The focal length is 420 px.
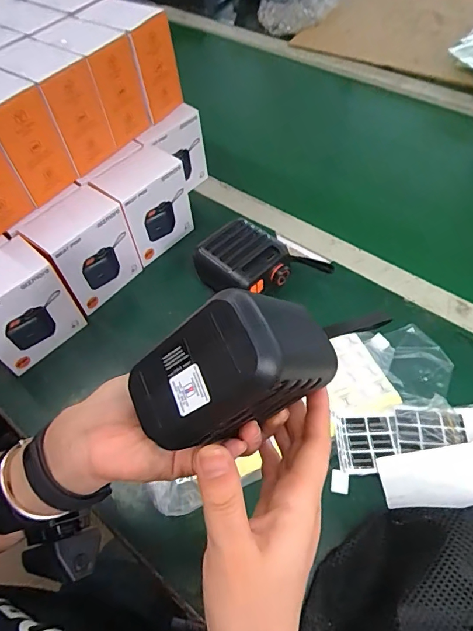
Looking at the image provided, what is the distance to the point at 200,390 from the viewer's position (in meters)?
0.20

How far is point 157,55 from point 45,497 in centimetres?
49.4

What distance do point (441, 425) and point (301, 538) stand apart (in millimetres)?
272

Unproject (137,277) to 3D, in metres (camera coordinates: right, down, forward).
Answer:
(-0.133, -0.050, 0.559)

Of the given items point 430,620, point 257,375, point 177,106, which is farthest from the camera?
point 177,106

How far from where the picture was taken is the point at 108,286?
1.719 ft

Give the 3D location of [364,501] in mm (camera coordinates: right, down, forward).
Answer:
(118, 171, 384)

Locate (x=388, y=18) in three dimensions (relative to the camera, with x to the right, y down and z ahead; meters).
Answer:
(0.334, -0.651, 0.917)

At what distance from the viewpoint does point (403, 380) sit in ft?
1.46

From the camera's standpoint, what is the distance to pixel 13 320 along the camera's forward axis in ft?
1.41

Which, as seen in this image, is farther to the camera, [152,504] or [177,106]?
[177,106]

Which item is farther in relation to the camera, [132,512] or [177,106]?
[177,106]

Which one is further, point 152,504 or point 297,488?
point 152,504

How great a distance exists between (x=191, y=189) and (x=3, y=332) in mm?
351

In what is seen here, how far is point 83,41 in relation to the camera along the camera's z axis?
17.73 inches

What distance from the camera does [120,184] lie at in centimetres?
49.2

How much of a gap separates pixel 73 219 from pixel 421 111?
653 millimetres

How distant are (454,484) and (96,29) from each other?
0.60 meters

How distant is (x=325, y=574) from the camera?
0.34 meters

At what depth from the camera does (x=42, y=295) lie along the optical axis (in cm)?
43.9

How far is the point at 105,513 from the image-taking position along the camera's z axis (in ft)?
1.27

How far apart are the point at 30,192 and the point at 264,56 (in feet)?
2.35

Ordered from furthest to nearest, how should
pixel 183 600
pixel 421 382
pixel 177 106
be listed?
pixel 177 106 > pixel 421 382 > pixel 183 600
